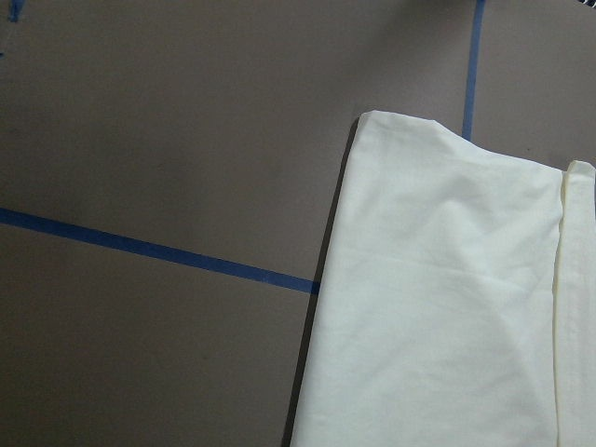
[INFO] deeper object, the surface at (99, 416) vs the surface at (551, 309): surface at (551, 309)
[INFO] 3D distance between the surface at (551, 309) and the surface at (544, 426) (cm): 10.3
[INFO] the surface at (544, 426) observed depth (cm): 37.1
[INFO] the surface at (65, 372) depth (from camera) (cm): 28.4
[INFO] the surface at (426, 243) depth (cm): 38.0
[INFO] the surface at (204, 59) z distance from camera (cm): 35.9
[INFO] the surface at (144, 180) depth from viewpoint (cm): 32.5
